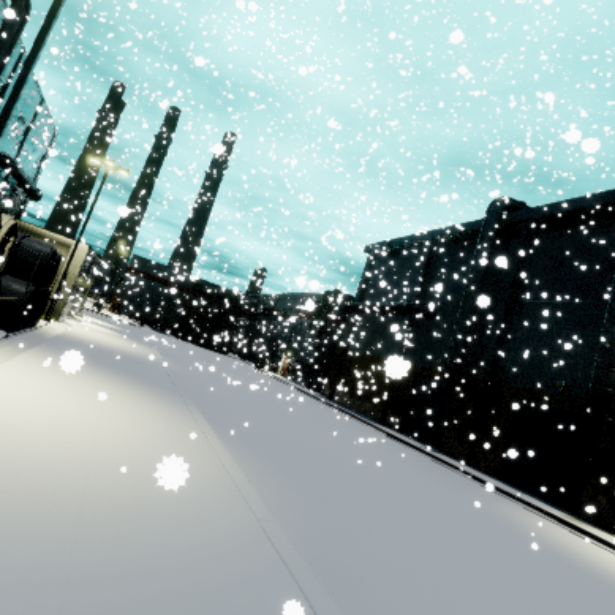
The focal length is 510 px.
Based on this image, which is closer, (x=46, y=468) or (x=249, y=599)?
(x=249, y=599)

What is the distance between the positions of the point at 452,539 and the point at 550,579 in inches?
82.6

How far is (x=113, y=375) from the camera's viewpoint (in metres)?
16.2

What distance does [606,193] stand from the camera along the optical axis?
26867mm

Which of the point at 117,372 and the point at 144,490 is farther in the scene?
the point at 117,372

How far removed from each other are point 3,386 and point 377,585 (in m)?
7.66

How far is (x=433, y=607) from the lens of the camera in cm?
778

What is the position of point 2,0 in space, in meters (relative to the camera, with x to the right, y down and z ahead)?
(-15.92, -15.98, 23.72)

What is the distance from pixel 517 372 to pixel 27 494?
1114 inches

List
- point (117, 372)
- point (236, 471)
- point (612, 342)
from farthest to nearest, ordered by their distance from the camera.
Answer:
point (612, 342) > point (117, 372) > point (236, 471)

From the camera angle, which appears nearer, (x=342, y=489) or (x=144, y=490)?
(x=144, y=490)

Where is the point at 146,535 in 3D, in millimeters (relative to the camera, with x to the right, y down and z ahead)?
(-1816, 2499, 5756)

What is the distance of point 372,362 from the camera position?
4480 cm

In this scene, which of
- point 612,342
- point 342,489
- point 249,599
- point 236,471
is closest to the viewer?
point 249,599

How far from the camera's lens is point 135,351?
1065 inches

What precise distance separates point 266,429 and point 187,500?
11336 mm

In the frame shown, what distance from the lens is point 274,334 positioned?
71718 millimetres

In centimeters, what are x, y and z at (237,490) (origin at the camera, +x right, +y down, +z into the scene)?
(-121, 304, 877)

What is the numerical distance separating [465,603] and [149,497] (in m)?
5.16

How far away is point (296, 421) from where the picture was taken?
24.4 m

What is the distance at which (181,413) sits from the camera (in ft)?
45.8

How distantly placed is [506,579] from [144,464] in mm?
7425

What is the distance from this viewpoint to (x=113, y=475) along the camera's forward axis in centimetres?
723
